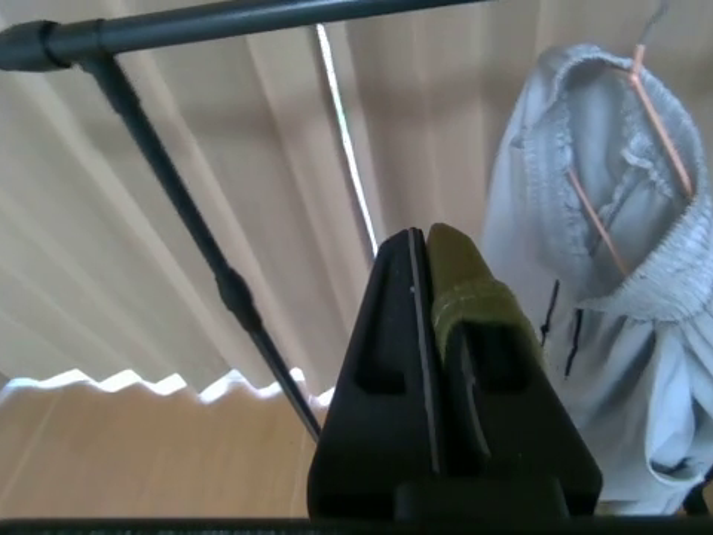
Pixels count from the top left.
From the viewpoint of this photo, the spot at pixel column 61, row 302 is 1070 mm away.
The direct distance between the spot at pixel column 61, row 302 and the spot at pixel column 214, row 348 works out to 334 mm.
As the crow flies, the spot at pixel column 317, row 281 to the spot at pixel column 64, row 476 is 989 mm.
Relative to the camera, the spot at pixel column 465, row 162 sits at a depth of 655 mm.
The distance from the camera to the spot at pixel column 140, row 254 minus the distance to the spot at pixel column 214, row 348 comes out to -271 mm.
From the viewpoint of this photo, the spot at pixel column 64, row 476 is 1328 mm away.
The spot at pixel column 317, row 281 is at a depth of 885 mm.
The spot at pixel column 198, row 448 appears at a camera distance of 1288 mm.
